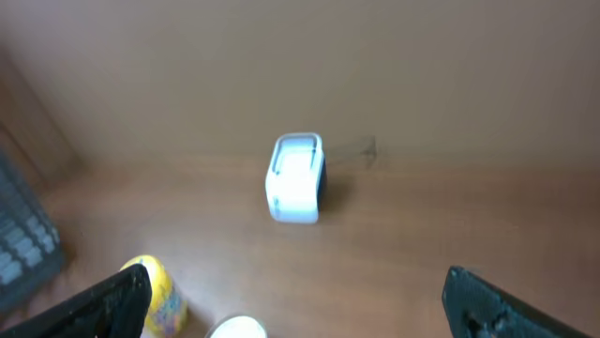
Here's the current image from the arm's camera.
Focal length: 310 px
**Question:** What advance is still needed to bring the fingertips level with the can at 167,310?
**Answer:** 18.7 centimetres

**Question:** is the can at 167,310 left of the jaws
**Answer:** Yes

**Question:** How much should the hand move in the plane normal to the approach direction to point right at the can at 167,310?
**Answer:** Left: 15.8 centimetres, down: 23.6 centimetres

